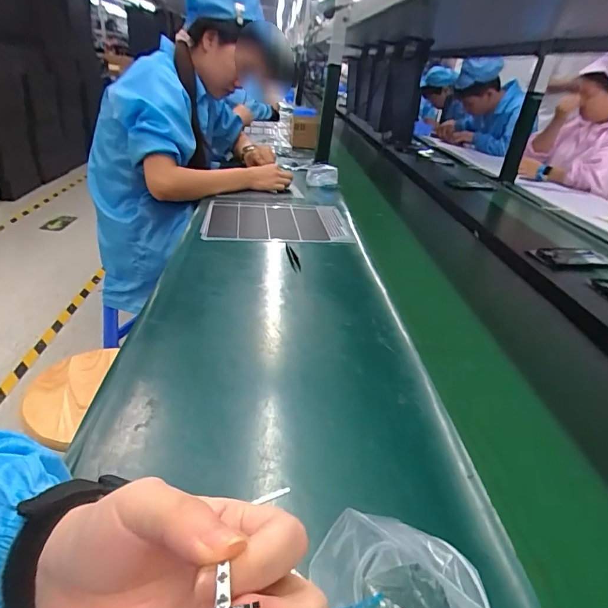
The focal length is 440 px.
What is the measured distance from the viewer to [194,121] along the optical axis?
46.98 inches

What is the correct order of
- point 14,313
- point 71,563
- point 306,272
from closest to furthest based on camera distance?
1. point 71,563
2. point 306,272
3. point 14,313

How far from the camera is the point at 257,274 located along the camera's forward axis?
721mm

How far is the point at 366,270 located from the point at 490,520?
18.86 inches

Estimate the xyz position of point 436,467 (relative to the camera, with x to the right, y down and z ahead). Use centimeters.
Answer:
(11.9, 14.9, 40.0)

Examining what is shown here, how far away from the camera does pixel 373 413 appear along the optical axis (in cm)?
46.3

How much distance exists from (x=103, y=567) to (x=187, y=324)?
1.377 ft

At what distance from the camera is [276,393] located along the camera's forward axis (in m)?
0.493

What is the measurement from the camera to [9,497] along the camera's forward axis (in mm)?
222

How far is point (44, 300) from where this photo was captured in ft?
6.318

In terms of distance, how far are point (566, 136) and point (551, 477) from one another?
1.941 m

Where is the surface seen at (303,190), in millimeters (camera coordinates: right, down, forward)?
(-3, -315, 1233)

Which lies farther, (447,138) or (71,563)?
(447,138)

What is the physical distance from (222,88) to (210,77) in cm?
4.6

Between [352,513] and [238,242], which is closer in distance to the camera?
[352,513]

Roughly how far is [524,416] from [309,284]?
36.3 cm

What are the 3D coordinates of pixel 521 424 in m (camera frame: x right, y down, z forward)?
(0.245, 0.136, 0.500)

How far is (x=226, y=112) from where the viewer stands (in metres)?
1.373

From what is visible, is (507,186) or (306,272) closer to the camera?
(306,272)

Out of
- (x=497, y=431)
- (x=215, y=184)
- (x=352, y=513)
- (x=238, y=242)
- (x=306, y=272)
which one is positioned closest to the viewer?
(x=352, y=513)

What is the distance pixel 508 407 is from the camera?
51.7 centimetres

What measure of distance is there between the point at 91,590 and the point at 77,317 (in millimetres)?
1868

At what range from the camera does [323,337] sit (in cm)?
58.2
